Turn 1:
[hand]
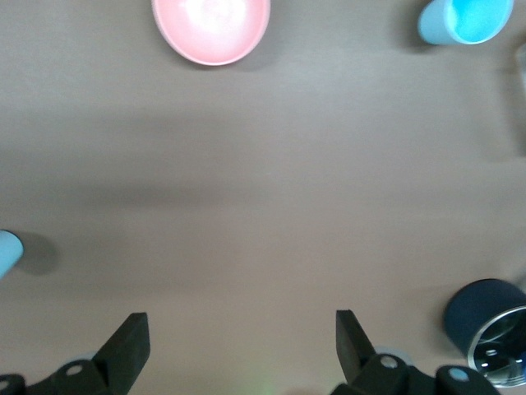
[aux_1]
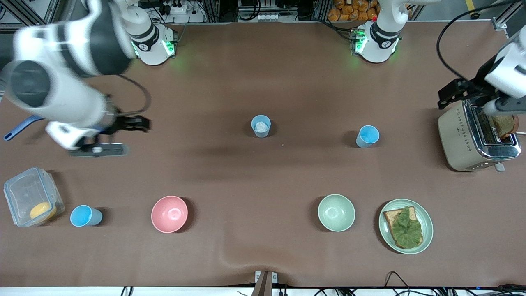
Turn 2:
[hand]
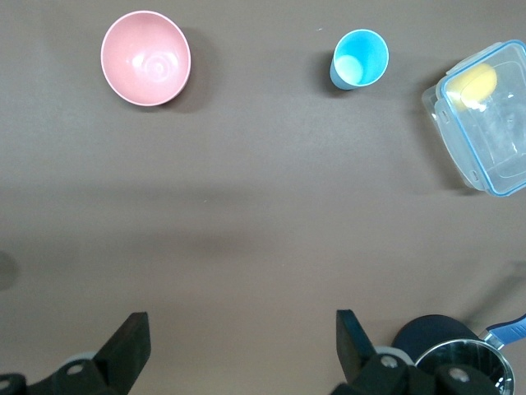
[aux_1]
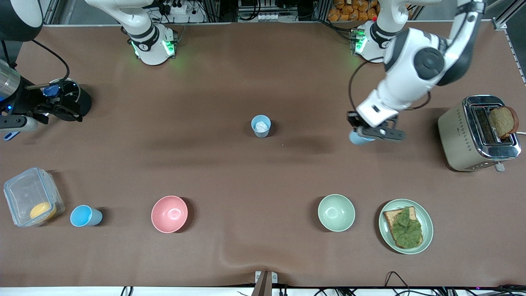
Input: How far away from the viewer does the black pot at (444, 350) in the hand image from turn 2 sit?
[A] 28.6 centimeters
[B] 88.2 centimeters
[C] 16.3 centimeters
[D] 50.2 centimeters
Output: [D] 50.2 centimeters
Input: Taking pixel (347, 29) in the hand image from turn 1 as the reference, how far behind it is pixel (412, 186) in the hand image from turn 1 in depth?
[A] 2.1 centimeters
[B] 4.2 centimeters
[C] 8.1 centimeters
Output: [C] 8.1 centimeters
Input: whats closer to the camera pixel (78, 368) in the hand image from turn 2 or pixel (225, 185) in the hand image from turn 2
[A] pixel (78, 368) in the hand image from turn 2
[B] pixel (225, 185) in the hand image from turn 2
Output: [A] pixel (78, 368) in the hand image from turn 2
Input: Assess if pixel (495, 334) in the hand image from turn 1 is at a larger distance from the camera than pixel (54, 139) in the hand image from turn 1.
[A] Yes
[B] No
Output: [A] Yes
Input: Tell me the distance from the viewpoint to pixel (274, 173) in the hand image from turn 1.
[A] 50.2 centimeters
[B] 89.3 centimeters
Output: [A] 50.2 centimeters
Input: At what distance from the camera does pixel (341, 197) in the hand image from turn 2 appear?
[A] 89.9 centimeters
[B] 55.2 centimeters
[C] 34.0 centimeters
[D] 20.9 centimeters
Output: [B] 55.2 centimeters
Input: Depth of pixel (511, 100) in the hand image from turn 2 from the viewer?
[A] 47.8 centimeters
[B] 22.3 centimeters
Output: [A] 47.8 centimeters
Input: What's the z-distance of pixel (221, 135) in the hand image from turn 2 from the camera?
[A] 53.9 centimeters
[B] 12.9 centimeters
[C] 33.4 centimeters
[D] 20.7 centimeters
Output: [A] 53.9 centimeters
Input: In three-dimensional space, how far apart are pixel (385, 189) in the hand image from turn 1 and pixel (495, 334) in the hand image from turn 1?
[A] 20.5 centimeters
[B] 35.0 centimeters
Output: [B] 35.0 centimeters
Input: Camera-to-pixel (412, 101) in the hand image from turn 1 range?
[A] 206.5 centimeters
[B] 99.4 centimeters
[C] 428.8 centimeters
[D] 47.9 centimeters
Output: [D] 47.9 centimeters
